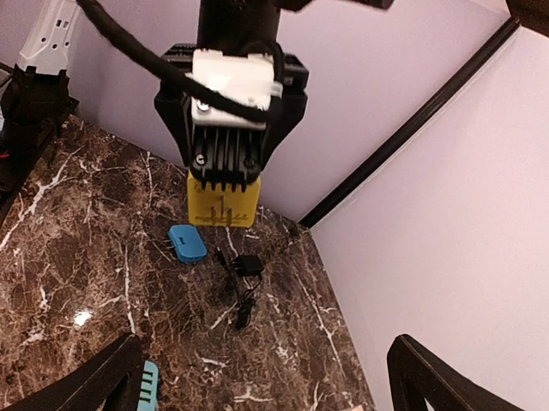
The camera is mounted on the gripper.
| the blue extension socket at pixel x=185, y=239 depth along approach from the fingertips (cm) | 34.1 |
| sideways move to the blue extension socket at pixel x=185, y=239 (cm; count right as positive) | -13.5 |
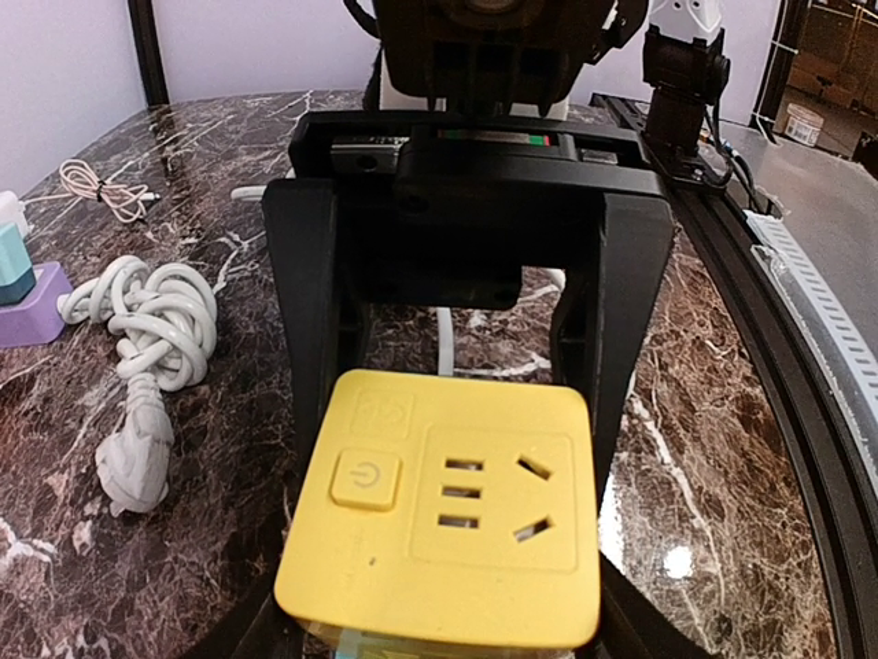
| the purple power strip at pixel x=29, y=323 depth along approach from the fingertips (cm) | 14.0 |
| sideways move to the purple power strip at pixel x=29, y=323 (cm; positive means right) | -25.2 |
